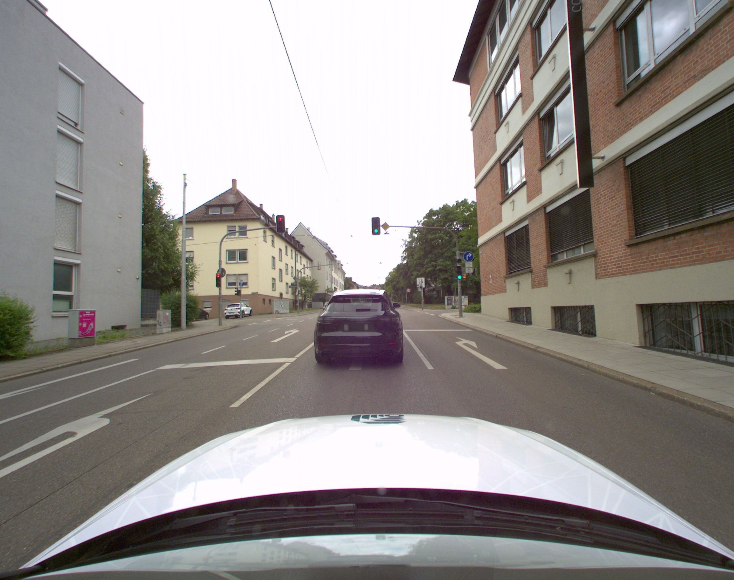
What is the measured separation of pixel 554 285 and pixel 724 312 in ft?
18.3

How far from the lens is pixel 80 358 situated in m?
9.44

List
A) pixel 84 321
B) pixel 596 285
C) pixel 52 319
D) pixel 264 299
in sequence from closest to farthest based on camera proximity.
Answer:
pixel 596 285 < pixel 84 321 < pixel 52 319 < pixel 264 299

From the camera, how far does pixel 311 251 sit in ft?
228

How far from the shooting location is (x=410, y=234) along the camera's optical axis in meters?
54.0

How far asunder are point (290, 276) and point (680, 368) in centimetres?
4954

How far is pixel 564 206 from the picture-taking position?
1103 centimetres

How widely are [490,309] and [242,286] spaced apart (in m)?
23.3

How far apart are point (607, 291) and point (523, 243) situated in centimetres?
576

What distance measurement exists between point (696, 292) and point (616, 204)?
3.14 metres

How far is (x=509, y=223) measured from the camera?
15.2m

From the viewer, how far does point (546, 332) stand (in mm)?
10727

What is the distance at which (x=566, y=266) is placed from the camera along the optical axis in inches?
425

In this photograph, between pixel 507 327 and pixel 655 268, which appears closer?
pixel 655 268

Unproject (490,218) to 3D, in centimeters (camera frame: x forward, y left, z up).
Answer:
(1774, -682, 389)

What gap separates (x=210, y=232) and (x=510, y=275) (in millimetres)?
34827

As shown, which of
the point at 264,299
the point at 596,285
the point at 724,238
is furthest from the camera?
the point at 264,299

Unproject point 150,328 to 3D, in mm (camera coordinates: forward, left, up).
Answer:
(18206, 12029, -2099)

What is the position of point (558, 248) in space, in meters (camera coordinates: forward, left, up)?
(11.44, -6.85, 1.45)

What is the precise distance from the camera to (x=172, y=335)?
1502cm

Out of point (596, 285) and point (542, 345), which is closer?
point (542, 345)

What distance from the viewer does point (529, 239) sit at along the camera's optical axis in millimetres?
13453
